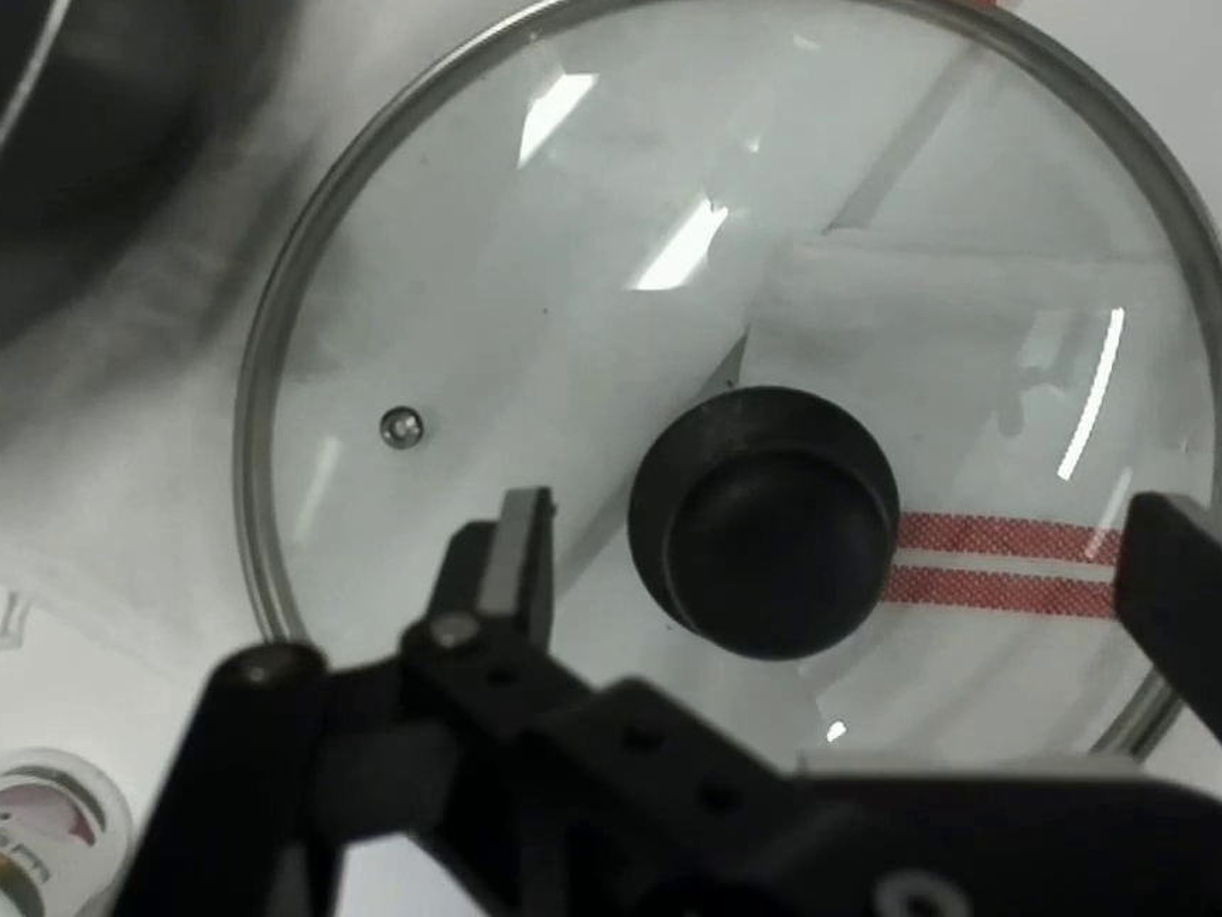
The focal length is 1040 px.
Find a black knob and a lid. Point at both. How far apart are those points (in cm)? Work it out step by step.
Black knob: at (764, 497), depth ~ 20.2 cm
Lid: at (757, 235), depth ~ 25.3 cm
Difference across the image ~ 6.0 cm
Depth difference = 25.3 - 20.2 = 5.1 cm
Straight-line distance = sqrt(difference across the image**2 + depth difference**2) = sqrt(6.0**2 + 5.1**2) = 7.9 cm
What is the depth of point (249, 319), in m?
0.251
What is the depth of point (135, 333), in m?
0.250
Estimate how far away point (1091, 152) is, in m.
0.253
